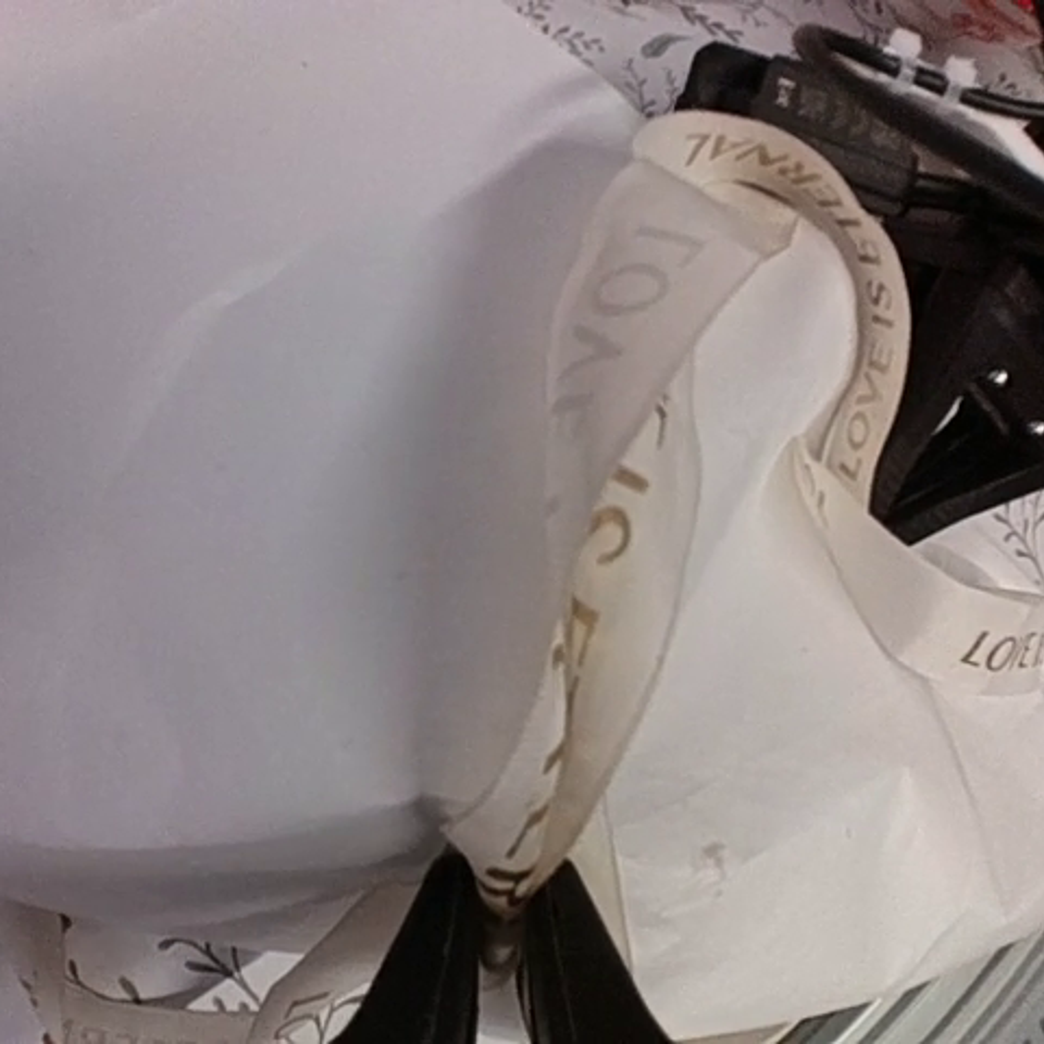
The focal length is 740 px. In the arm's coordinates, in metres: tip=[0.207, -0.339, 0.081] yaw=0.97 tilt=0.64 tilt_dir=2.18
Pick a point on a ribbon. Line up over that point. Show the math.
Ribbon: at (629, 590)
Where the gripper would land: (504, 887)
Offset right in the image ≈ 0.013 m
Offset up in the image ≈ 0.041 m
Image right, in the arm's axes = (cos(yaw), sin(yaw)) = (cos(0.97), sin(0.97)) = (0.565, 0.825)
Image up, in the arm's axes = (-sin(yaw), cos(yaw)) = (-0.825, 0.565)
Move = offset right × image right + offset up × image up = 0.013 × (0.565, 0.825) + 0.041 × (-0.825, 0.565) = (-0.026, 0.034) m
Goal = tip + move = (0.207, -0.339) + (-0.026, 0.034) = (0.181, -0.305) m
Distance to move = √((-0.026)² + 0.034²) = 0.043 m
Already lined up (within 0.02 m)? 0.043 ≥ 0.02, so no
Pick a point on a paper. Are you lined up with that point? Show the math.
Paper: at (185, 436)
Where the gripper would land: (504, 887)
Offset right in the image ≈ -0.051 m
Offset up in the image ≈ 0.071 m
Image right, in the arm's axes = (cos(yaw), sin(yaw)) = (cos(0.97), sin(0.97)) = (0.565, 0.825)
Image up, in the arm's axes = (-sin(yaw), cos(yaw)) = (-0.825, 0.565)
Move = offset right × image right + offset up × image up = -0.051 × (0.565, 0.825) + 0.071 × (-0.825, 0.565) = (-0.087, -0.002) m
Goal = tip + move = (0.207, -0.339) + (-0.087, -0.002) = (0.120, -0.341) m
Distance to move = √((-0.087)² + (-0.002)²) = 0.087 m
Lined up (within 0.02 m)? 0.087 ≥ 0.02, so no
